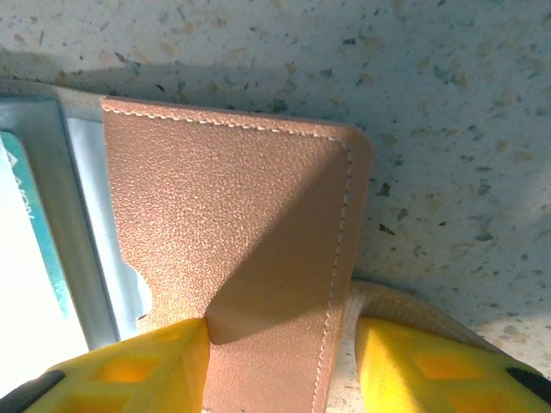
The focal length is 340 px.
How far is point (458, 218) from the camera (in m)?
0.074
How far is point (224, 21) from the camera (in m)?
0.068
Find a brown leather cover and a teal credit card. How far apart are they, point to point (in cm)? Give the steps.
Brown leather cover: pixel (238, 206), depth ≈ 7.5 cm
Teal credit card: pixel (14, 148), depth ≈ 7.8 cm
Offset in the image plane ≈ 5.5 cm
Depth offset = 7.8 - 7.5 = 0.3 cm
Distance = √(offset in the image plane² + depth offset²) = √(5.5² + 0.3²) = 5.5 cm
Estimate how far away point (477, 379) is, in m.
0.060
